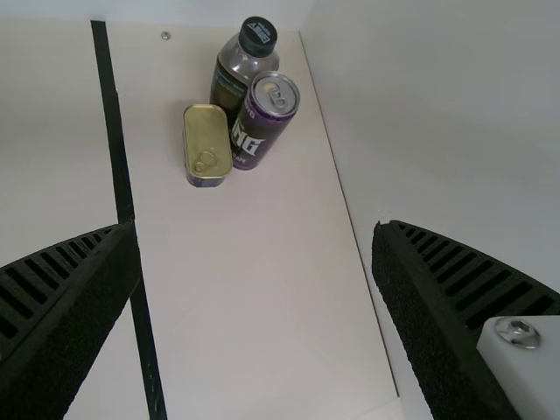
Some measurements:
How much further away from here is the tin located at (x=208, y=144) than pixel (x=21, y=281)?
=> The extra depth of the tin located at (x=208, y=144) over pixel (x=21, y=281) is 354 millimeters.
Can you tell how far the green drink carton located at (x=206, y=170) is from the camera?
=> The camera can't see the green drink carton from here.
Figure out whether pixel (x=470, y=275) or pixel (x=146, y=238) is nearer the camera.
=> Of pixel (x=470, y=275) and pixel (x=146, y=238), the one nearer the lens is pixel (x=470, y=275).
